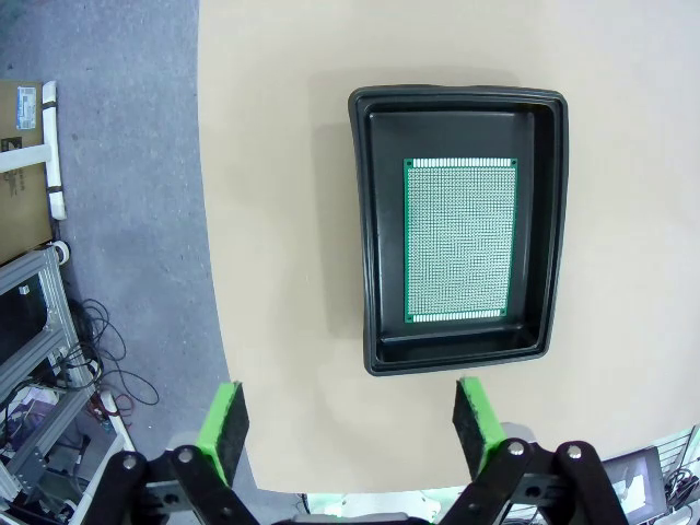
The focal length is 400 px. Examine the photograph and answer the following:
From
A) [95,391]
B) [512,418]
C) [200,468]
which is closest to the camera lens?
[200,468]

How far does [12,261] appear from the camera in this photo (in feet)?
2.932

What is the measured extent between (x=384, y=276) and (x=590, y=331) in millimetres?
196

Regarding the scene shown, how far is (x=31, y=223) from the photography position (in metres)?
1.015

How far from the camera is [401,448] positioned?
34.1 centimetres

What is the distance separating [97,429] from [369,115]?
1.978 meters

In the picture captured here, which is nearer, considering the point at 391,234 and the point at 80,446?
the point at 391,234

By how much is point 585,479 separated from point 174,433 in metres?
1.794

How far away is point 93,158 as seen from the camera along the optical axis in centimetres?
109.8

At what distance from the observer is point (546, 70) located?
0.228 metres

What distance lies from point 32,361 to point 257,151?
1.253m

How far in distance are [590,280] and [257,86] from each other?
11.52 inches

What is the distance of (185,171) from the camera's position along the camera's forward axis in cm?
112.4

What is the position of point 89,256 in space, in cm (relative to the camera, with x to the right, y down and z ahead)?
(-95.1, -3.8, 121.8)

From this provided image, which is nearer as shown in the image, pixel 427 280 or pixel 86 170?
pixel 427 280

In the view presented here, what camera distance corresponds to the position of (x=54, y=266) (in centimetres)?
107.2

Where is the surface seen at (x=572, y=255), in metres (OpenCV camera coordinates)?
(0.175, -0.009, 0.276)

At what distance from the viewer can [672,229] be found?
267 millimetres

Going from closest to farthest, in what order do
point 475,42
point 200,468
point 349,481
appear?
point 200,468
point 475,42
point 349,481

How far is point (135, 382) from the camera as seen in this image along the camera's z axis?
1409mm

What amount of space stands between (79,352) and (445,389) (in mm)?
1408

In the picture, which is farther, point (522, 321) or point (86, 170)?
point (86, 170)

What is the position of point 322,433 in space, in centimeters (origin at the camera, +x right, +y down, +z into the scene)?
(-2.5, 15.0, 33.3)
